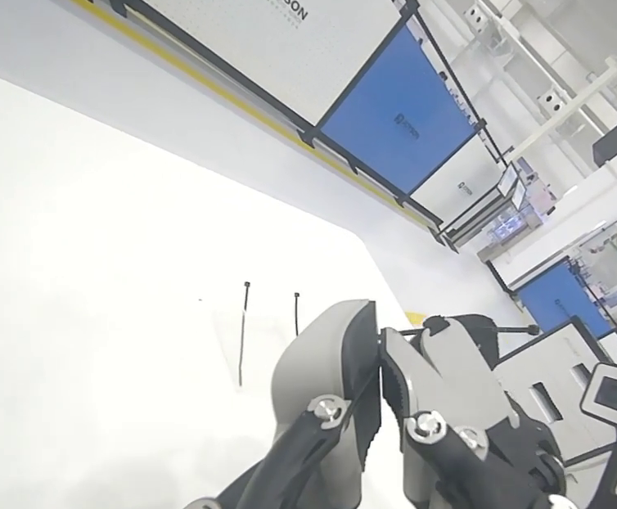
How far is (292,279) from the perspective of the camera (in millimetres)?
494

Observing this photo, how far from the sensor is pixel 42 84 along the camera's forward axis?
1392mm

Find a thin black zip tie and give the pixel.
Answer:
(514,331)

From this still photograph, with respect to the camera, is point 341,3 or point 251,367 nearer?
point 251,367

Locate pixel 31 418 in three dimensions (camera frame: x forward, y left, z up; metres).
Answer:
(0.226, 0.154, -0.096)

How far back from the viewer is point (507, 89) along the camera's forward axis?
378.4 centimetres

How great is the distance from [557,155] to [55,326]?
428.3cm

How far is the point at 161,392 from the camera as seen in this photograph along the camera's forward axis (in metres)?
0.283

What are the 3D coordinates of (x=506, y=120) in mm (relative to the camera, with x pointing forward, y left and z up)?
(3761, -2118, 1382)

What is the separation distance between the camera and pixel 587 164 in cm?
332.8

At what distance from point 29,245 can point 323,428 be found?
290 mm

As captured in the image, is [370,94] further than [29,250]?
Yes

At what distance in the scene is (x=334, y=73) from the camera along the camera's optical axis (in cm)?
221.5

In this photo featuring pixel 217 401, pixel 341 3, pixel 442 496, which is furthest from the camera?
pixel 341 3

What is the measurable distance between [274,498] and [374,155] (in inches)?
111.71

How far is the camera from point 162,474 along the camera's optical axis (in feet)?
0.805

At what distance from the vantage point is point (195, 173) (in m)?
0.486

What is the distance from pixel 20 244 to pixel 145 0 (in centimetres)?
190.8
